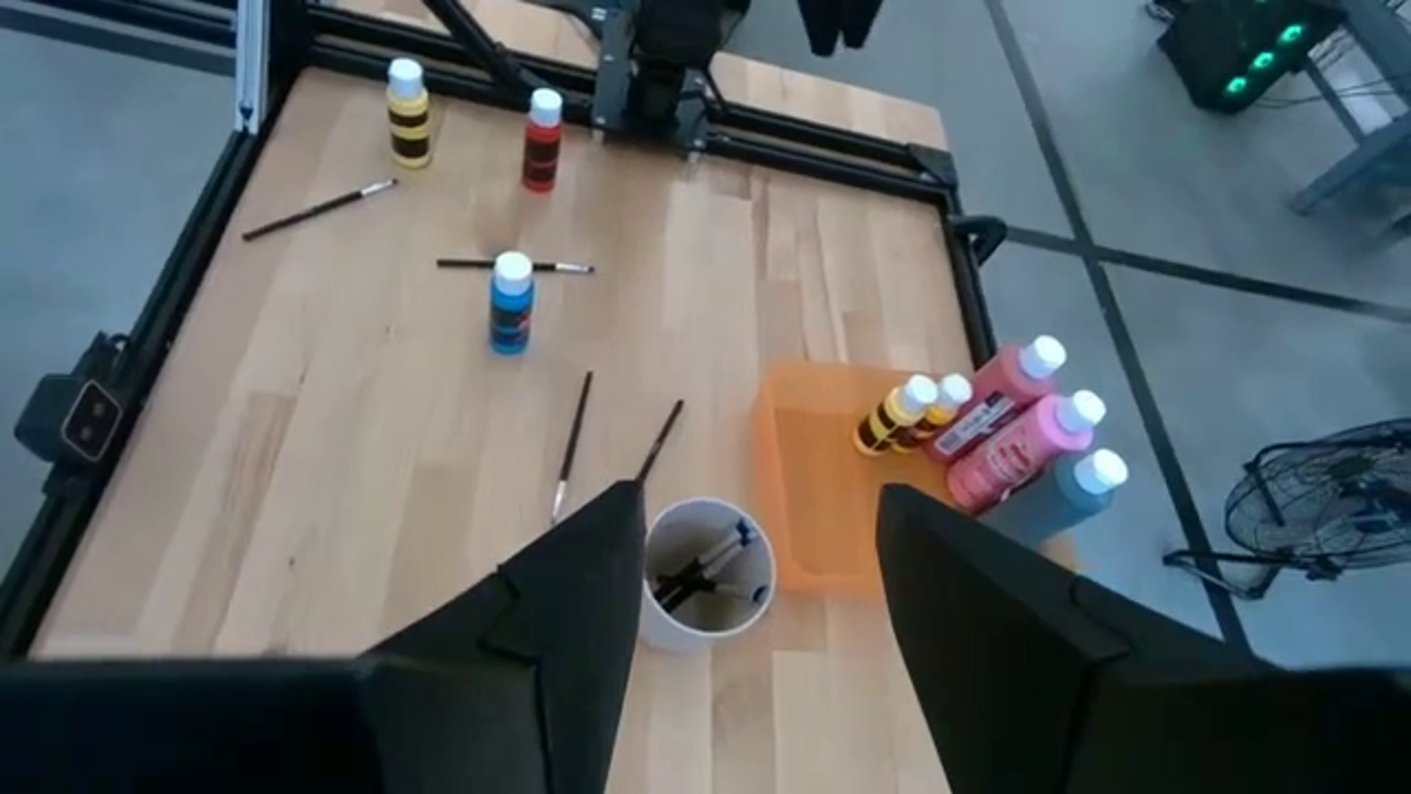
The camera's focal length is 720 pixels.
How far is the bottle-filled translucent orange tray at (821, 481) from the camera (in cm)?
60.4
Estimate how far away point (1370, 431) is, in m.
1.792
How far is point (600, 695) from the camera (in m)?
0.079
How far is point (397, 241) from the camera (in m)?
0.638
